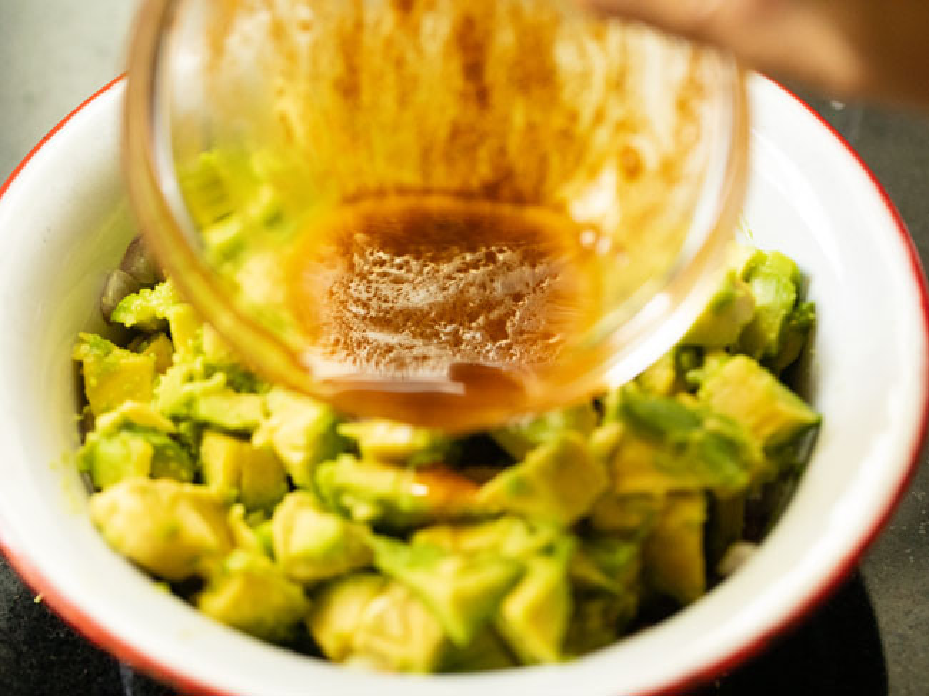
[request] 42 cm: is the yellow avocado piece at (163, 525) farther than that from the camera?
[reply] no
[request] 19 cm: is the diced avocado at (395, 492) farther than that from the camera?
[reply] yes
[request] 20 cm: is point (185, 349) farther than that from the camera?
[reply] yes
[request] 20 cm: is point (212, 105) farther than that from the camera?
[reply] yes
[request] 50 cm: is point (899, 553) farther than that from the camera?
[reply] no
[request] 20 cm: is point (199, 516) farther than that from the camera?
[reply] yes
